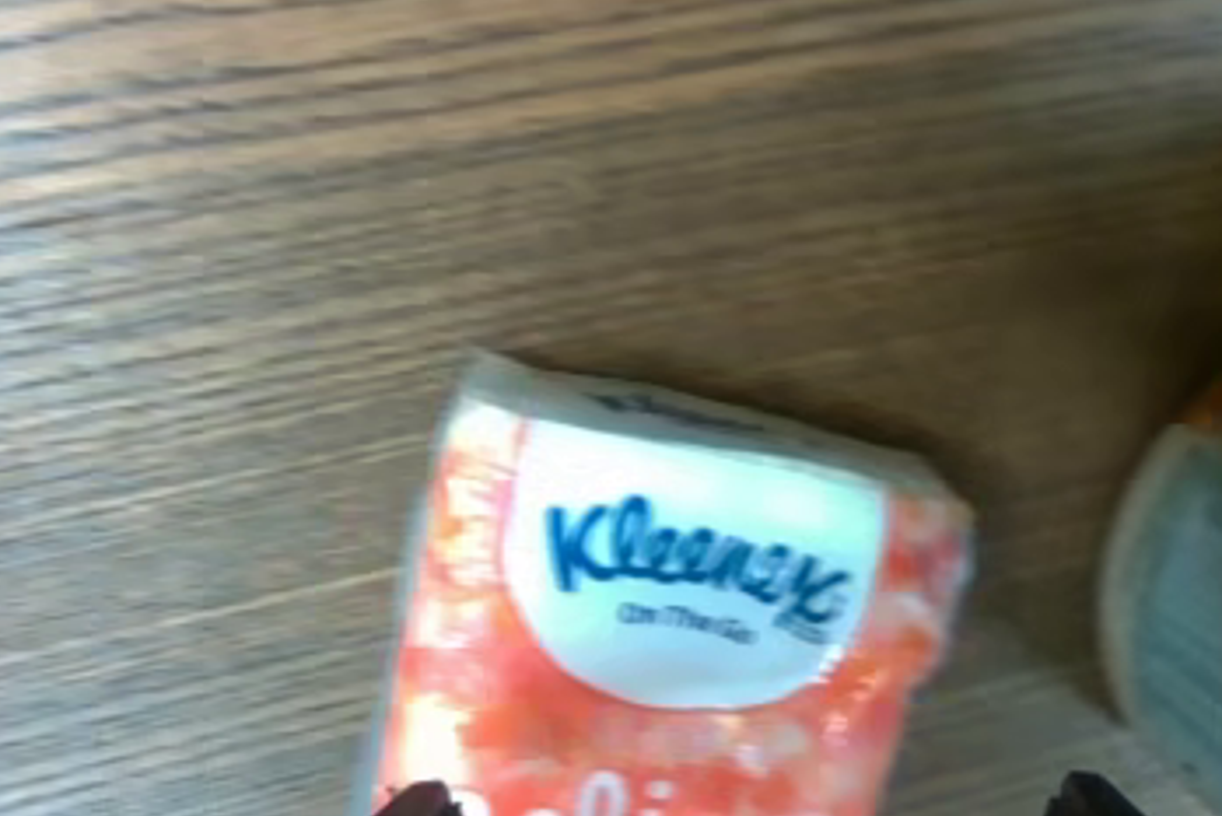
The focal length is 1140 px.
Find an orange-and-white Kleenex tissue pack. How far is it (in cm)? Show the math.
Pixel: (688, 562)
Endpoints: (391, 681), (872, 806)
Apparent size = sqrt((872 - 391)^2 + (806 - 681)^2) = 497 px
Physical size: about 5.6 cm
Depth = focal length * physical size / apparent size = 1140 * 5.6 / 497 = 12.8 cm
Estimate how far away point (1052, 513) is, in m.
0.15
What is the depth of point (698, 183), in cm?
12.6
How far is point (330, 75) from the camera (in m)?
0.12
